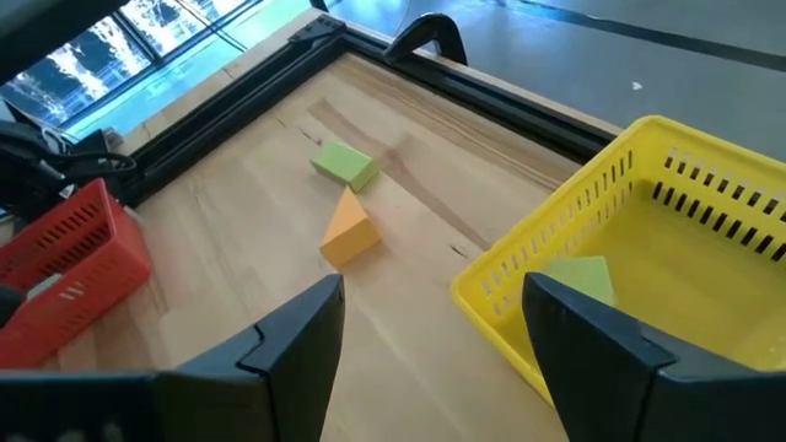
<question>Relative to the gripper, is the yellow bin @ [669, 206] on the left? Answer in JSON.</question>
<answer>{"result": false}</answer>
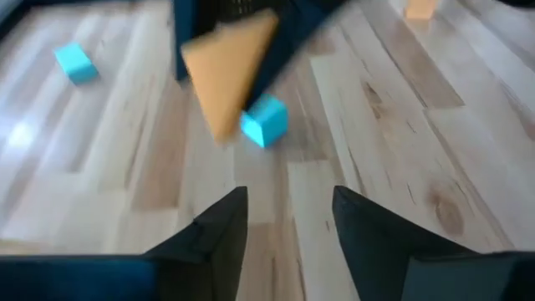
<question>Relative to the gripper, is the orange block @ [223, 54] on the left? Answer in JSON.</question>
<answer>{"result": true}</answer>
